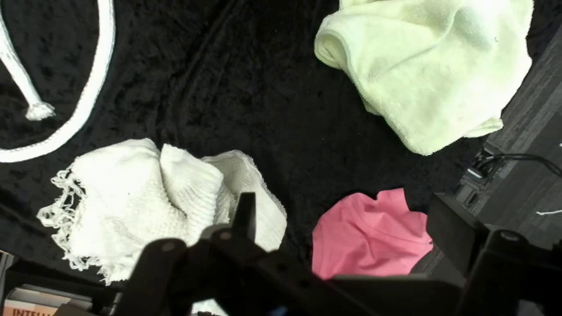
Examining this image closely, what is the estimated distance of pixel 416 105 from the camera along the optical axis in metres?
0.34

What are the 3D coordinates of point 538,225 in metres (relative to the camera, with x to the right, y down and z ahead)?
(1.235, 0.317, 1.555)

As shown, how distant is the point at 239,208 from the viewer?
0.456ft

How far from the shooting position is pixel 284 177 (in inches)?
15.00

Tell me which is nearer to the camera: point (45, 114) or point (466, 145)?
point (45, 114)

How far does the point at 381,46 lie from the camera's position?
306 mm

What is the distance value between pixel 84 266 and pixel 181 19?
0.30 meters

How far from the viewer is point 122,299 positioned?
0.09 metres

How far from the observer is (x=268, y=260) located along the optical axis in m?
0.09

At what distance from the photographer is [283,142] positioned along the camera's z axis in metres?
0.37

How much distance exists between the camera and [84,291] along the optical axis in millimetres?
840

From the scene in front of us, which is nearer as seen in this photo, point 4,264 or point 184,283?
point 184,283

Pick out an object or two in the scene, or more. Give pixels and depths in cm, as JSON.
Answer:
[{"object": "pink cloth", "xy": [369, 237], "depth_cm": 37.0}, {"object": "yellow-green cloth", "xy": [421, 66], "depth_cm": 31.7}, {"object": "cream fringed cloth", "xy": [127, 198], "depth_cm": 32.0}]

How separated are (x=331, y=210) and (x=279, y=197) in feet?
0.21

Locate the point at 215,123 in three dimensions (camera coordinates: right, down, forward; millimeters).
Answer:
(-74, -41, 355)

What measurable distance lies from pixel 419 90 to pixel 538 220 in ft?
5.49

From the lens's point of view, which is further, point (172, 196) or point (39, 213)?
point (39, 213)

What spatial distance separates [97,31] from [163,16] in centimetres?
6.6
